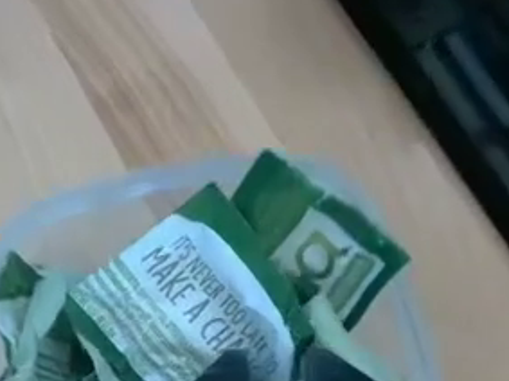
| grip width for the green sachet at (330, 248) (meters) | 0.02 |
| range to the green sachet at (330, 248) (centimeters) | 11 |
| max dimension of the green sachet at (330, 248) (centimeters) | 3 |
